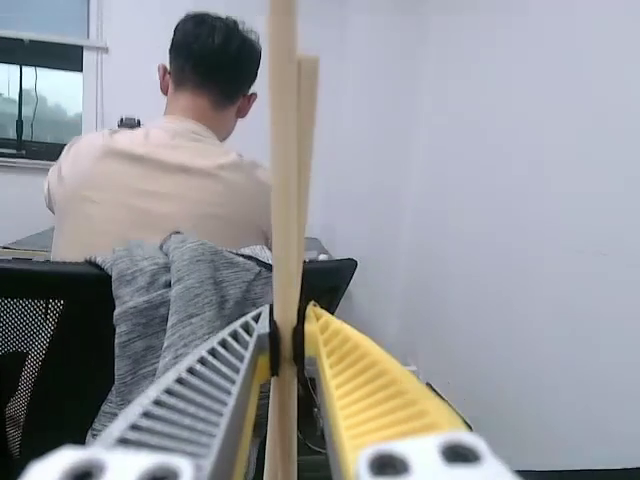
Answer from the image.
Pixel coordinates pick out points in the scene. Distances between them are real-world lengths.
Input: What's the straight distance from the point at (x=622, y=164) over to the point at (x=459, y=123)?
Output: about 0.59 m
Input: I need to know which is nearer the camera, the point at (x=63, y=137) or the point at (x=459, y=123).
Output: the point at (x=459, y=123)
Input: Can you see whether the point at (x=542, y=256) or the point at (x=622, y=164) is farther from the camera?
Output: the point at (x=542, y=256)
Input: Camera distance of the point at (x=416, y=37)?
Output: about 1.64 m
